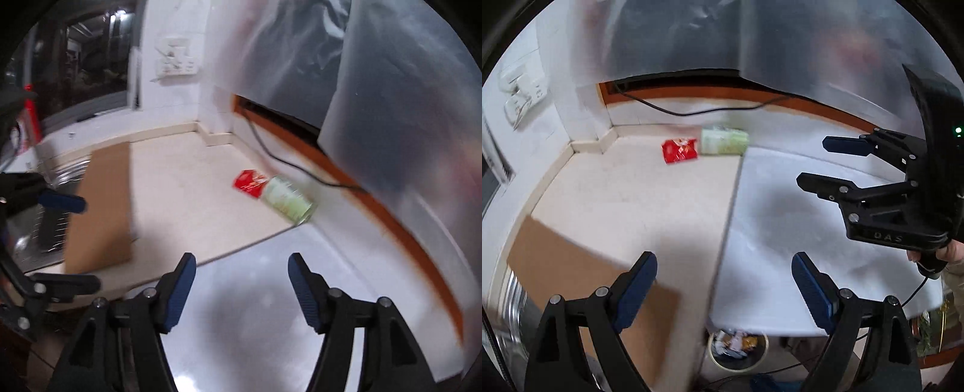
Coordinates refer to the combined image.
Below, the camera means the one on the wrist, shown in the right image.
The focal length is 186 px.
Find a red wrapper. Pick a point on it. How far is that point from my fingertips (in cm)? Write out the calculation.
Where the fingertips would meet: at (721, 252), depth ≈ 13.1 cm
Red wrapper: at (679, 150), depth ≈ 40.1 cm
Ahead = object depth - fingertip depth = 40.1 - 13.1 = 27.0 cm
Right of the fingertips ≈ -9.7 cm
Down from the fingertips ≈ -15.6 cm
Straight-line distance = √(ahead² + right² + down²) = √(27.0² + (-9.7)² + (-15.6)²) = 32.7 cm
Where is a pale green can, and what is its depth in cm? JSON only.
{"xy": [724, 142], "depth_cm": 37.5}
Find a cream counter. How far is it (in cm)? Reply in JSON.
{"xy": [638, 205], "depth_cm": 32.6}
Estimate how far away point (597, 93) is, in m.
0.348
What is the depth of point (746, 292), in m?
0.240
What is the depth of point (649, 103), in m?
0.362
